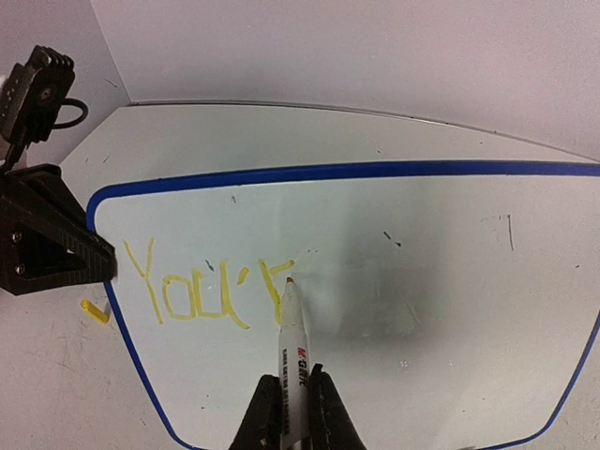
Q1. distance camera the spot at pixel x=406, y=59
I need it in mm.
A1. 454 mm

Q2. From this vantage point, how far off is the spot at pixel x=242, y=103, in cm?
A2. 63.4 cm

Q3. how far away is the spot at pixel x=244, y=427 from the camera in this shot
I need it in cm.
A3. 6.8 cm

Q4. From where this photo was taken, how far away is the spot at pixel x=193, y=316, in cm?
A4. 16.3 cm

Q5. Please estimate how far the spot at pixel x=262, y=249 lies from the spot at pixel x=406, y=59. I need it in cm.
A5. 46.1 cm

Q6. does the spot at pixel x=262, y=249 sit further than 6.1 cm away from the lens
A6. yes

